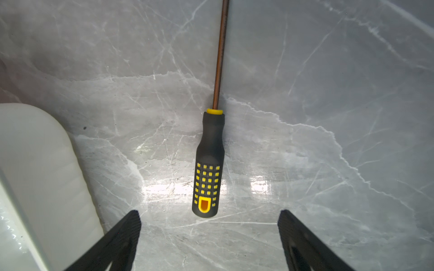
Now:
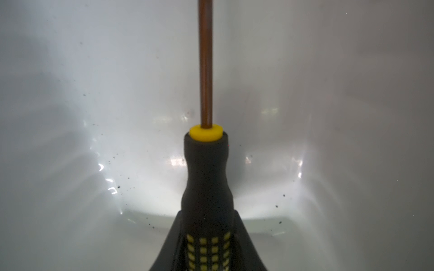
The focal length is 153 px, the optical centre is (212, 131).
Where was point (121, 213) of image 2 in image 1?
[23, 252]
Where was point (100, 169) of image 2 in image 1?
[9, 228]
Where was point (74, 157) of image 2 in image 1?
out of view
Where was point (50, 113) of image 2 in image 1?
out of view
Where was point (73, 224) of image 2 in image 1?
out of view
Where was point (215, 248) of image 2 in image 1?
on the gripper
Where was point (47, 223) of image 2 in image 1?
out of view
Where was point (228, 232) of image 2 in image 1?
on the gripper
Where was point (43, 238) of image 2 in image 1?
out of view
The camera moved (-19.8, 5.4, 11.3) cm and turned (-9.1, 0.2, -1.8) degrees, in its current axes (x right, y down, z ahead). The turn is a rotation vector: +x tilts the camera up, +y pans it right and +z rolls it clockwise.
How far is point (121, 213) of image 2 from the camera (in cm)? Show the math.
Same point in image 1: (23, 252)
Lens distortion: small, but non-square pixels can throw off triangulation
Estimated depth ≈ 12.1 cm
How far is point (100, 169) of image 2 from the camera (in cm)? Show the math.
Same point in image 1: (9, 228)
Lens distortion: small, but non-square pixels can throw off triangulation
Estimated depth ≈ 10.4 cm
